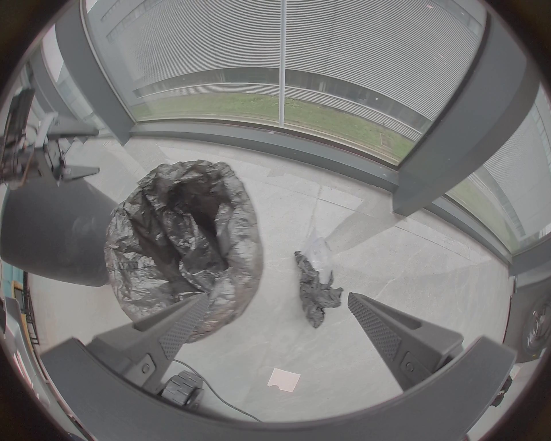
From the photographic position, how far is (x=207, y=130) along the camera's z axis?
0.515 meters

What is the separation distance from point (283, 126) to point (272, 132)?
0.156ft

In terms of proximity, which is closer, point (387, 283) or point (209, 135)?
point (387, 283)

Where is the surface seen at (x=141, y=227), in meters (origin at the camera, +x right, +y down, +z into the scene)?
(-0.222, 0.010, 0.196)

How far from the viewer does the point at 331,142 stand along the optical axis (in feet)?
1.528

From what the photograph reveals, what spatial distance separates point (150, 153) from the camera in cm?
55.4

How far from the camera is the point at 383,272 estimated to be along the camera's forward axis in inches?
13.96

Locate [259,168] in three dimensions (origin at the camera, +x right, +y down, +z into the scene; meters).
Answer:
(-0.054, -0.177, 0.488)

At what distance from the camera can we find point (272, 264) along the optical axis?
1.229ft

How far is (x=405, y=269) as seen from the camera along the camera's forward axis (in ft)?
1.159

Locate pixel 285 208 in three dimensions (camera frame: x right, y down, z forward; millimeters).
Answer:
(30, -36, 432)

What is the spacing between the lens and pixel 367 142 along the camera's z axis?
1.356 ft

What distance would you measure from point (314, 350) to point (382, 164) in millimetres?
610

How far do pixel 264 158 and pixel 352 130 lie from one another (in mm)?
315

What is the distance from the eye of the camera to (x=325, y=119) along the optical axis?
40.8 centimetres

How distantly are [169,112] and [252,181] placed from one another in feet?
2.000

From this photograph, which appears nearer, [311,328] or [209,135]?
[311,328]

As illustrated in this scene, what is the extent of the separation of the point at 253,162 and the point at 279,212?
0.694 feet

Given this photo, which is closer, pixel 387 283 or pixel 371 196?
pixel 387 283

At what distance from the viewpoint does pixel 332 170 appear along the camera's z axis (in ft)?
1.572

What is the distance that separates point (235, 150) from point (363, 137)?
0.455m
